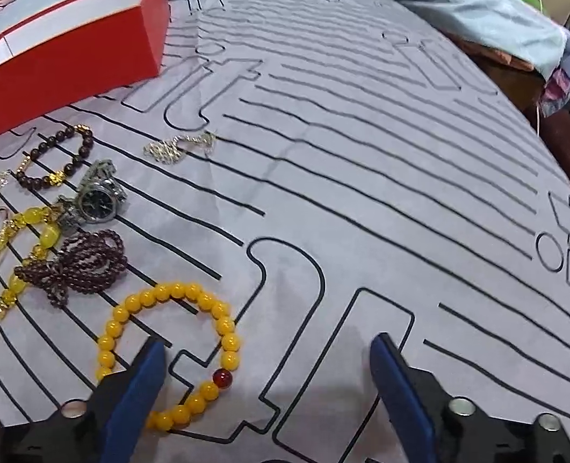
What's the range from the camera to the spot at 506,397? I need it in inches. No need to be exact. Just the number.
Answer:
4
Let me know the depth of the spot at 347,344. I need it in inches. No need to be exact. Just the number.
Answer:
5
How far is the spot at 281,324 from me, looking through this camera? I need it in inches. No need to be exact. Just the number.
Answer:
5
